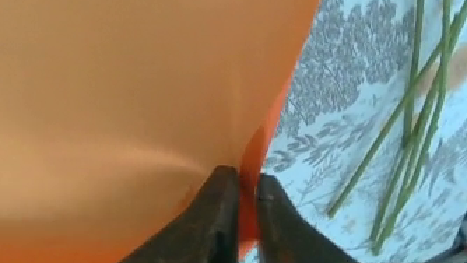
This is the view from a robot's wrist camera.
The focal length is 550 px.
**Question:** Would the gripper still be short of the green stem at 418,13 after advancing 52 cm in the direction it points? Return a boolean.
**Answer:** False

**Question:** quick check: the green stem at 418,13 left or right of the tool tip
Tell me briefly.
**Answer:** Right, no doubt.

